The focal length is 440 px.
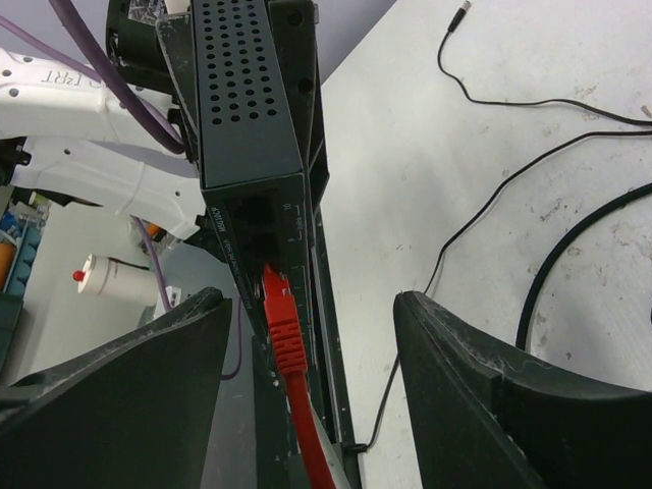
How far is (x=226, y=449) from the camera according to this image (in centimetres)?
60.1

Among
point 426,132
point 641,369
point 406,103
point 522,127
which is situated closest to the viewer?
point 641,369

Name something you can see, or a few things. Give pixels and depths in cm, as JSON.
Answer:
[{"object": "plug", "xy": [282, 318], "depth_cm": 12.8}]

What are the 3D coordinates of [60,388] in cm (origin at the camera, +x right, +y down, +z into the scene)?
(-3.9, 2.1, 6.4)

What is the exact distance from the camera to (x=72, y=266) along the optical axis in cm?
248.8

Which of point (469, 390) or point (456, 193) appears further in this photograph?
point (456, 193)

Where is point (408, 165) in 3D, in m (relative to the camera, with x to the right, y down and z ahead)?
(0.093, -0.089, 0.503)

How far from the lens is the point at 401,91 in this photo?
55.2cm

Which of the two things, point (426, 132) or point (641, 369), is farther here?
point (426, 132)

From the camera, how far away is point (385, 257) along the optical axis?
48.5 cm

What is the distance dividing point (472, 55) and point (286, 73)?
331mm

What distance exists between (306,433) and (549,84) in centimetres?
38.8

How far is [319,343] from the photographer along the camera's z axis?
0.525 m

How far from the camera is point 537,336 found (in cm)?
33.4

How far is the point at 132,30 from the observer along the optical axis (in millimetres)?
277

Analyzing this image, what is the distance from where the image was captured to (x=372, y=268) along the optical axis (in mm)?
494

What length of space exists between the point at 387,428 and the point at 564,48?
0.378 meters

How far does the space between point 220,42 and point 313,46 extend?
0.297 ft
